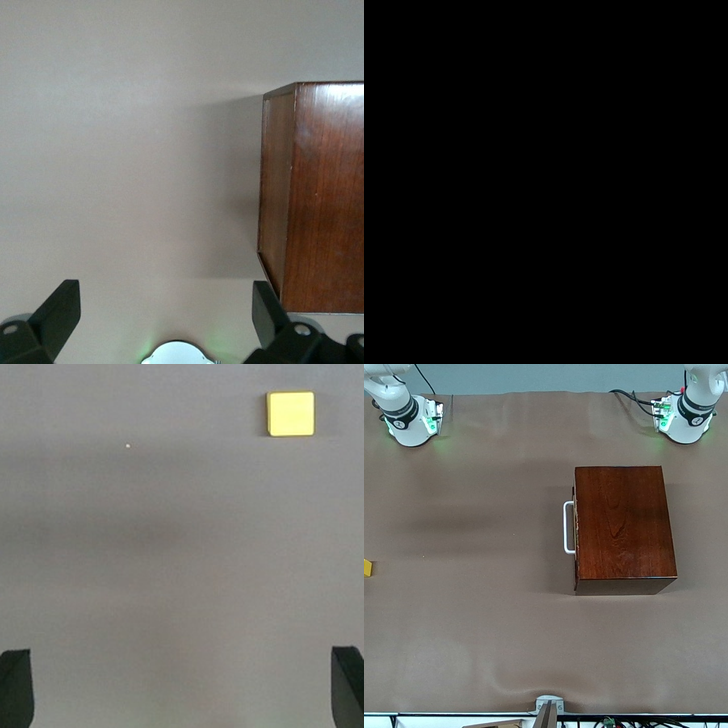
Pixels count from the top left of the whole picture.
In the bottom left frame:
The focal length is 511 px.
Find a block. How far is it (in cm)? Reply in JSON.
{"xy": [292, 414], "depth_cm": 58.4}
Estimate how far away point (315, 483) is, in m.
0.645
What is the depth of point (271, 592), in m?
0.674
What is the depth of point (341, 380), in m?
0.620
